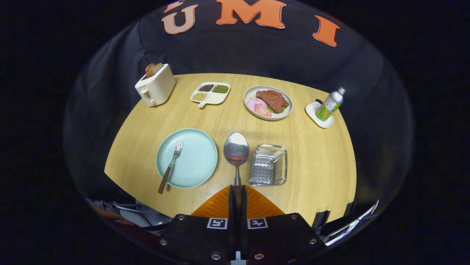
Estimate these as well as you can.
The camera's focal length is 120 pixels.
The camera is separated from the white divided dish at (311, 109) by 44 centimetres.
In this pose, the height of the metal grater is 7 centimetres.
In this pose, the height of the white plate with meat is 4 centimetres.
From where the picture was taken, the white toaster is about 38 centimetres away.
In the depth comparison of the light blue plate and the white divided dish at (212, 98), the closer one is the light blue plate.
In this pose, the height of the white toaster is 16 centimetres.
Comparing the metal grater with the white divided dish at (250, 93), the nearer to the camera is the metal grater.
